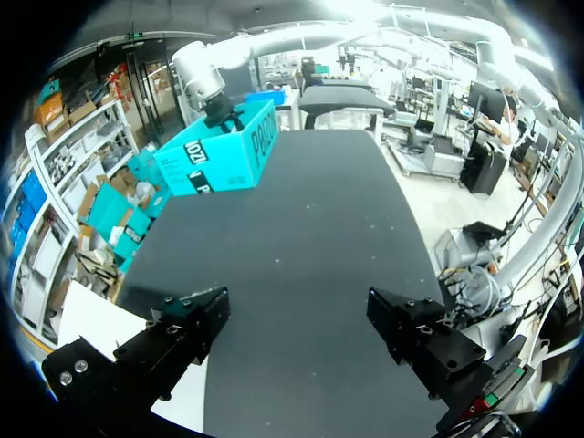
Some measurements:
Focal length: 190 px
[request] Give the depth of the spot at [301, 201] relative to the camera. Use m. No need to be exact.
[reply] I'd estimate 0.44m.
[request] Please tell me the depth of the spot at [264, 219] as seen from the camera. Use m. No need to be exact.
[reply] The camera is 0.41m from the spot at [264, 219].
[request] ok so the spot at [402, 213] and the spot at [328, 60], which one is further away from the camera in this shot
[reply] The spot at [328, 60] is more distant.
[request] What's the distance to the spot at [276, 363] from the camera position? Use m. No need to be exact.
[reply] Around 0.22m.
